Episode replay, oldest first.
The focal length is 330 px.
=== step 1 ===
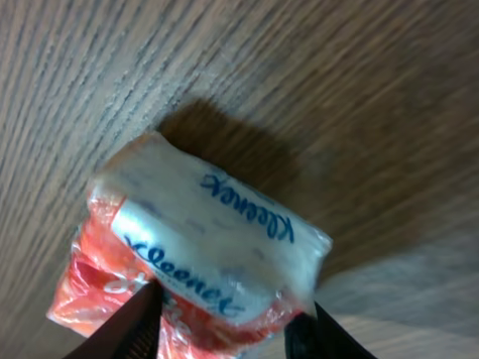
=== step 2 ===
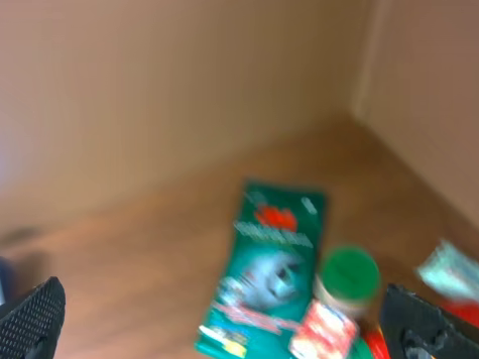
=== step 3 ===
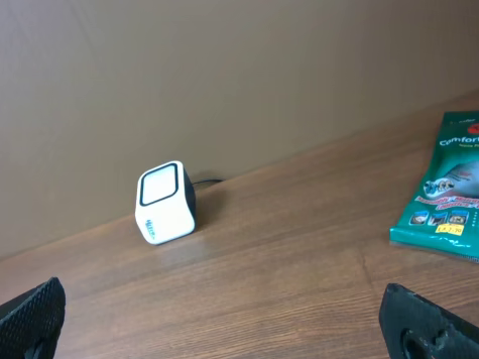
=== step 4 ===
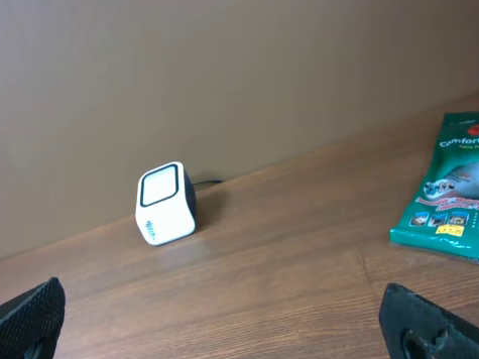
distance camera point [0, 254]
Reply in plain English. Looks like 73.2 centimetres.
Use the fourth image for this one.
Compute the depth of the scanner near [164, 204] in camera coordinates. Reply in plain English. Depth: 51.1 centimetres.
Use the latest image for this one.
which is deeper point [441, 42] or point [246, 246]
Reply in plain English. point [441, 42]
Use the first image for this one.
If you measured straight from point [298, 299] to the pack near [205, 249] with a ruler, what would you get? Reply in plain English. Best guess: 2.4 centimetres.
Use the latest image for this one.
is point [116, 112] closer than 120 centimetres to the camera Yes
